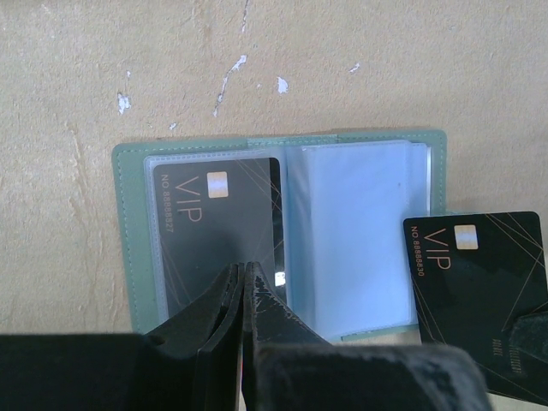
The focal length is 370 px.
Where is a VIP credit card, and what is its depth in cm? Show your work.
Location: (473, 253)
Edge pixels: (418, 319), (547, 305)
Apparent span = √((547 - 418)² + (319 - 305)²) = 130 px
True span ≈ 5.4 cm
Distance = focal length × true span / apparent span = 370 × 5.4 / 130 = 15.4 cm
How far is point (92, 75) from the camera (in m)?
0.15
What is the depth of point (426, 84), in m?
0.18
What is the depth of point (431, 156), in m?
0.18
